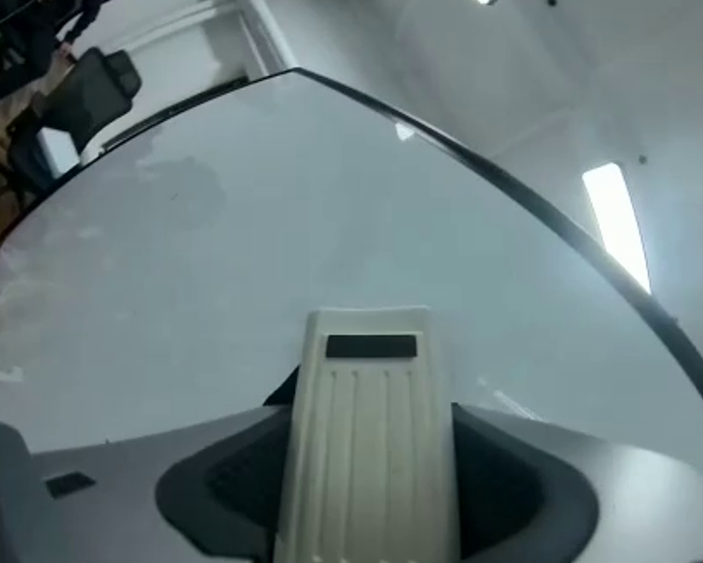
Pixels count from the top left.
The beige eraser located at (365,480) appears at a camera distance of 6.6 cm.
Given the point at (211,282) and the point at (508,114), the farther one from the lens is the point at (508,114).
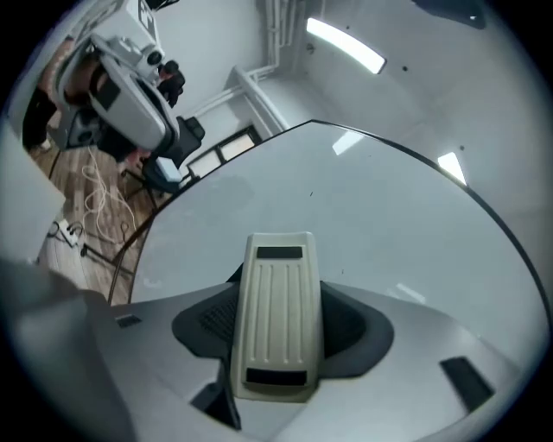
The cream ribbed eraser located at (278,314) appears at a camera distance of 6.8 cm.
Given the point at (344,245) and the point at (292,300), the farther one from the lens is the point at (344,245).
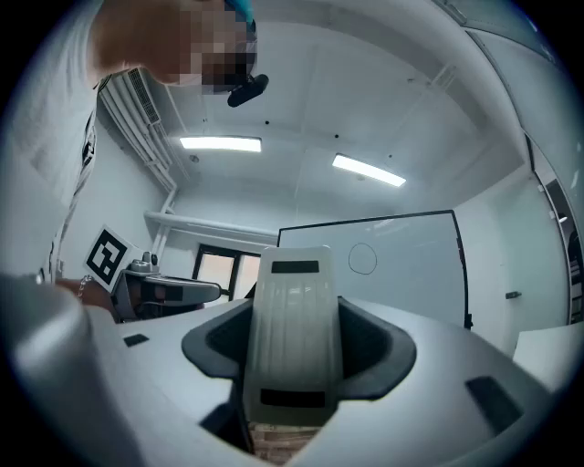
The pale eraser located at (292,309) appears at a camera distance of 7.3 cm.
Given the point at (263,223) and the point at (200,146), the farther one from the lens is the point at (263,223).
